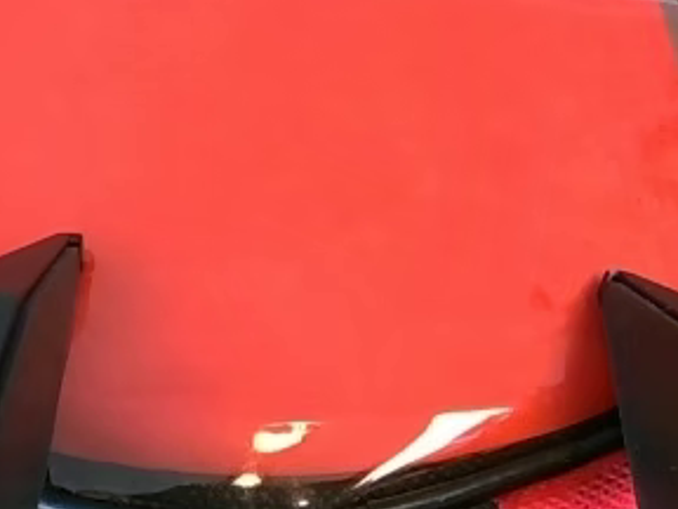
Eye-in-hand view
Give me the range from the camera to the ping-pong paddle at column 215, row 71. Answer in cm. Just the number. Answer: 14.4
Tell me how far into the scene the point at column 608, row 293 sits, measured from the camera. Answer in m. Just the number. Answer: 0.128
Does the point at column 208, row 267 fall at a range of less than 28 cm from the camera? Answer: Yes
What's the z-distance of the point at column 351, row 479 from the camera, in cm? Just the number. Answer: 12.2
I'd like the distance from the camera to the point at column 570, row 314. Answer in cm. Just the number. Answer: 13.4
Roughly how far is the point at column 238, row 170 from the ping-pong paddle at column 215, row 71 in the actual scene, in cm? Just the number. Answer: 1.8
